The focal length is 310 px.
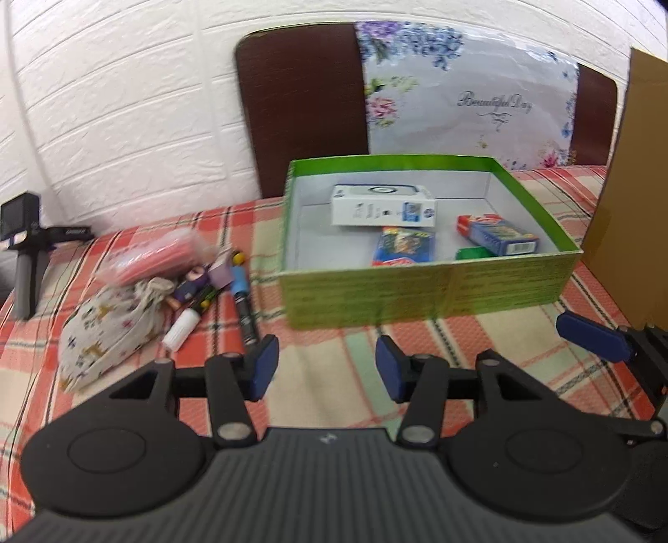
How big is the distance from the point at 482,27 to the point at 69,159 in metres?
0.70

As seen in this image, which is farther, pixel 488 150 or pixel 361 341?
pixel 488 150

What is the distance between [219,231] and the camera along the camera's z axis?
0.40 meters

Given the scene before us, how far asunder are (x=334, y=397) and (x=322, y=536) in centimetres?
18.9

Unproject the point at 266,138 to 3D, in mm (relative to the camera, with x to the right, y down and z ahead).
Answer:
(-82, -184, 404)

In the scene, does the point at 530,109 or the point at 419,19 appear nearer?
the point at 419,19

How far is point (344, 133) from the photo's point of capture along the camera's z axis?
1.357 ft

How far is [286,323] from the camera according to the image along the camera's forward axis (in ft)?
0.89

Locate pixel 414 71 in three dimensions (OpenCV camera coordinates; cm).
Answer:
(12.6, -28.0, 36.5)

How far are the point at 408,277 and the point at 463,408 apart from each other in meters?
0.11

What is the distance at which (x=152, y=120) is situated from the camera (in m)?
0.36

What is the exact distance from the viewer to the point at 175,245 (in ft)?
0.89

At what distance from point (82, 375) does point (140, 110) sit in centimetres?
35.3

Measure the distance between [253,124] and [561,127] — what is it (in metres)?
0.59

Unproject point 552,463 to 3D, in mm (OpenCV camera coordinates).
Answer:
(46, 39, 41)

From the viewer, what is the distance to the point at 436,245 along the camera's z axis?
1.100ft

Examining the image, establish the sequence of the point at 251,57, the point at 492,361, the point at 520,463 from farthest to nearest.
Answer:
the point at 251,57, the point at 492,361, the point at 520,463

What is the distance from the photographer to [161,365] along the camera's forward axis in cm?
8.5

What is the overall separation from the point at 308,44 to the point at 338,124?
0.12 meters

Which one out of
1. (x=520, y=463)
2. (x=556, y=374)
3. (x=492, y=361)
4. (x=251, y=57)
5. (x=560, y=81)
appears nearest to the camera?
(x=520, y=463)

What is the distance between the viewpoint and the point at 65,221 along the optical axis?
0.41m

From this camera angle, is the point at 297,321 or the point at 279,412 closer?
the point at 279,412

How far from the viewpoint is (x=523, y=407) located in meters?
0.06
